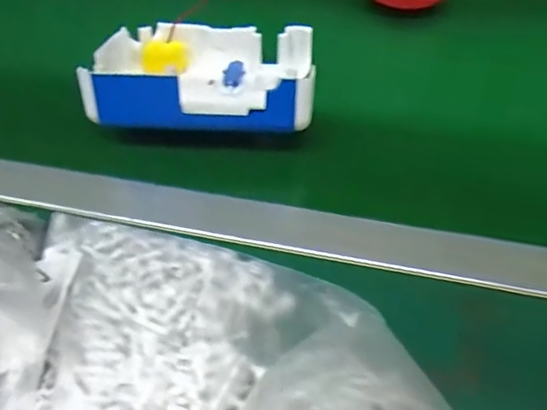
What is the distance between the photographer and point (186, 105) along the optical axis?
17.48 inches

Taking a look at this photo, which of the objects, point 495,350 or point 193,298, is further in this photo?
point 495,350

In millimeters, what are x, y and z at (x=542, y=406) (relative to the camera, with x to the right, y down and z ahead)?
(169, 127, 337)

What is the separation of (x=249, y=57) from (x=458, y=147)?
10.80 inches

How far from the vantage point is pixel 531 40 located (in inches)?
22.79

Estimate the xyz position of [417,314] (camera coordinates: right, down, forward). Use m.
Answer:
(0.104, 0.079, 0.382)

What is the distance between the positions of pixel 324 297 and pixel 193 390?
0.098 meters

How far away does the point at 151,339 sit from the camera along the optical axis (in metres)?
0.308

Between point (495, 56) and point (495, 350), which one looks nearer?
point (495, 350)

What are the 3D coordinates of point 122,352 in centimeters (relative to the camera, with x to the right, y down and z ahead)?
(-8.8, 8.7, 29.9)

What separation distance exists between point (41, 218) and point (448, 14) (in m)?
0.492

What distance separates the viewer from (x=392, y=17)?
0.609m

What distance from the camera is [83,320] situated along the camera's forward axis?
0.305 meters

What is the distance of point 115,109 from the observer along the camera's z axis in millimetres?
396

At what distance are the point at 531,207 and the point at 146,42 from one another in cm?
43.3

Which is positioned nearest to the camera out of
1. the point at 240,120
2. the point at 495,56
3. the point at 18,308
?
the point at 18,308

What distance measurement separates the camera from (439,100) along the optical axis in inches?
24.05

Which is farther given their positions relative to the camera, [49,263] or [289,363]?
[49,263]

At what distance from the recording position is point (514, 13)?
1.936 ft

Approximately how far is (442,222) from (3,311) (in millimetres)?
477

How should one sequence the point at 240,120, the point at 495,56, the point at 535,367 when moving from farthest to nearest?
the point at 495,56, the point at 240,120, the point at 535,367

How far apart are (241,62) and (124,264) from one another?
0.797 feet

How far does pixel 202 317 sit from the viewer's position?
327 millimetres
